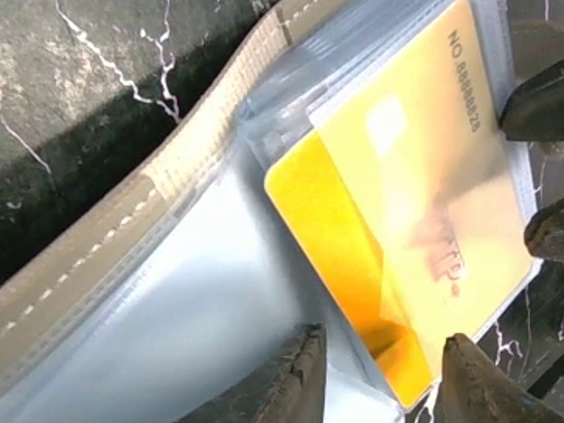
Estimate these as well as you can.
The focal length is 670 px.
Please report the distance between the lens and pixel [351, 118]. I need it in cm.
Roughly 12.0 centimeters.

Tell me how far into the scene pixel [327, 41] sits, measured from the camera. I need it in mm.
The depth is 128 millimeters.

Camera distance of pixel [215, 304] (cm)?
11.9 centimeters or so.

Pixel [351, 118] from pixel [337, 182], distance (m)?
Estimated: 0.012 meters.

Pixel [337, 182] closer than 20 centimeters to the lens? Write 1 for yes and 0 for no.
1

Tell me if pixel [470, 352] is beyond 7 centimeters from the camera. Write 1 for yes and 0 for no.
1

